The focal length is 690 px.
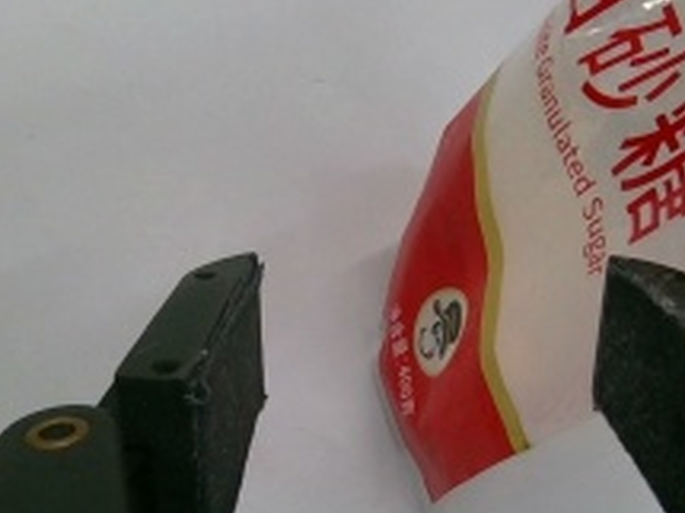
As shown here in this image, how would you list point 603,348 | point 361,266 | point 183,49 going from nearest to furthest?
point 603,348 < point 361,266 < point 183,49

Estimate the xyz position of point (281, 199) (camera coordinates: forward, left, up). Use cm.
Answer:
(22.6, 1.9, 1.8)

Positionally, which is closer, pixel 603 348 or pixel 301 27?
pixel 603 348

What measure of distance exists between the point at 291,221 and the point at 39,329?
81 mm

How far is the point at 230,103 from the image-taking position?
0.789ft

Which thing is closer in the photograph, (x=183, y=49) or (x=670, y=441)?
(x=670, y=441)

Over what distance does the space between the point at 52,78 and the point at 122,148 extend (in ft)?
0.110

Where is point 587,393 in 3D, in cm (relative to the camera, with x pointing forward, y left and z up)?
(10.9, -4.0, -2.2)

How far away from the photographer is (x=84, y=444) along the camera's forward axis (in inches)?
2.73

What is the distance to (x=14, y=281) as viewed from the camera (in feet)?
0.617

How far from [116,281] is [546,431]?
12.8 cm

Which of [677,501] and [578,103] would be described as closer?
[677,501]

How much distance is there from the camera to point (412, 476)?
19.1cm

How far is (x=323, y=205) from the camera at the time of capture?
0.753 ft

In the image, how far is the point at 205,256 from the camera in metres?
0.208

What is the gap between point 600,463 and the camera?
0.210 m

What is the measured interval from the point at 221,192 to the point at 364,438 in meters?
0.089

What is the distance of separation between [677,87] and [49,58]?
189mm

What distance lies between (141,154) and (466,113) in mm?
103

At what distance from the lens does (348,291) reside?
0.215m

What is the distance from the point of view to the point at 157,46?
0.244m

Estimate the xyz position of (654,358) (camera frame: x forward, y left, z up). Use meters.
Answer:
(0.085, -0.039, -0.013)

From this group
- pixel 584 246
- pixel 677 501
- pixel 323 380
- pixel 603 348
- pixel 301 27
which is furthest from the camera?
pixel 301 27
